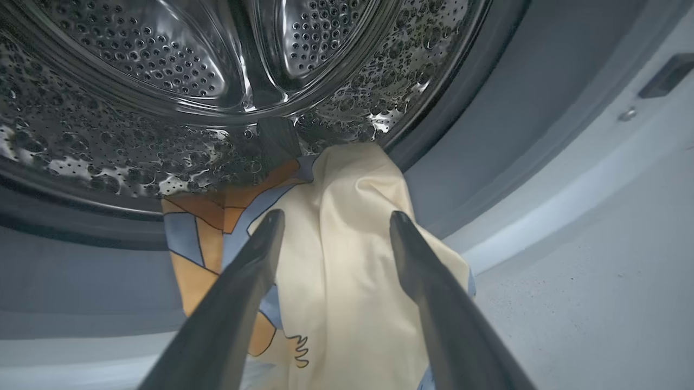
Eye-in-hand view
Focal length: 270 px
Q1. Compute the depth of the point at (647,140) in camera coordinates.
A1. Roughly 14.3 centimetres.

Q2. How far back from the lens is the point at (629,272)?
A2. I'd estimate 64.1 centimetres.

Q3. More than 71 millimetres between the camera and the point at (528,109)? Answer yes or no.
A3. Yes.

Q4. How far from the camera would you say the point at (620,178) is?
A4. It's about 16.3 centimetres away.

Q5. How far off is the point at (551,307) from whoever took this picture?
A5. Somewhere near 57.0 centimetres.

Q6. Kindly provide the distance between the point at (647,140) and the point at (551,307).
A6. That's roughly 57.9 centimetres.

